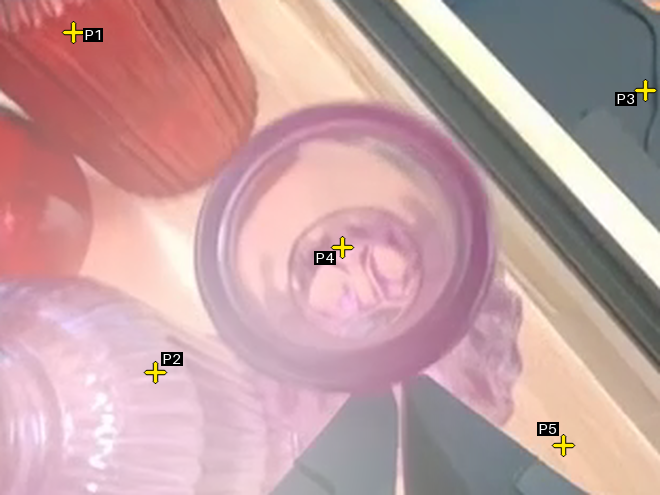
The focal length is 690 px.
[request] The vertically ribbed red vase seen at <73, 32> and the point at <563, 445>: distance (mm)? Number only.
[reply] 152
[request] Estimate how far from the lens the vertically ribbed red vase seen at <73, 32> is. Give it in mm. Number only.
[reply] 145
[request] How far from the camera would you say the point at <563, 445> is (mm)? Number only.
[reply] 175
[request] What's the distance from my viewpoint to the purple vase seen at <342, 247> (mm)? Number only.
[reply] 117
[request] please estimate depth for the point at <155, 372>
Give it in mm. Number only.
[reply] 107
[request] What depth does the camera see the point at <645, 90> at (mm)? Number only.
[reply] 1244
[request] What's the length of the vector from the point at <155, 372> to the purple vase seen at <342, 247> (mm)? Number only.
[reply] 37
